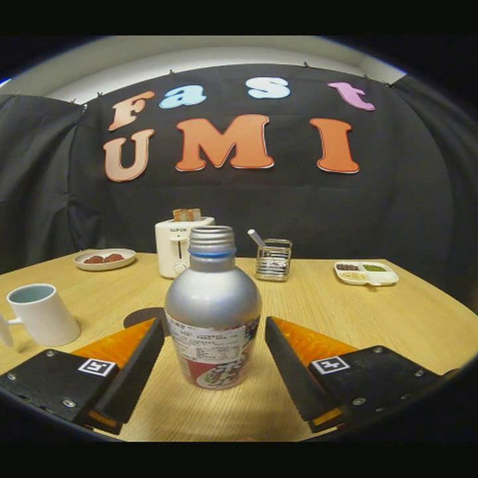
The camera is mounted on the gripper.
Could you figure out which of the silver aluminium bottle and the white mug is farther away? white mug
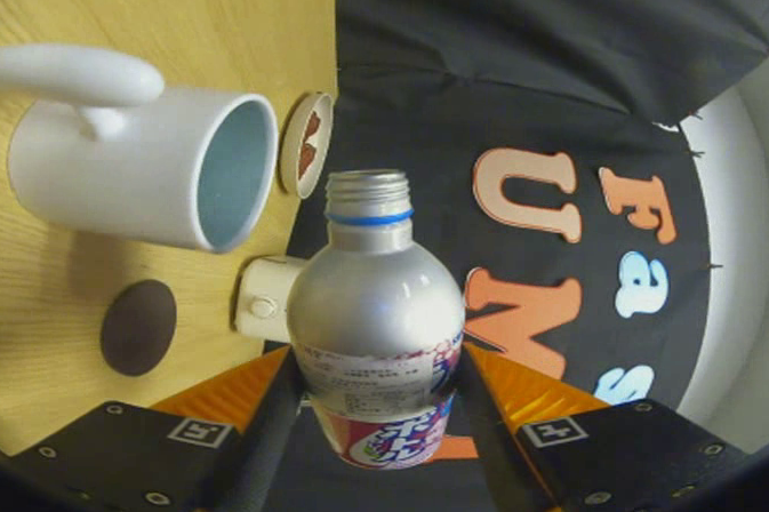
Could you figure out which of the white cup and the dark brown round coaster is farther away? dark brown round coaster
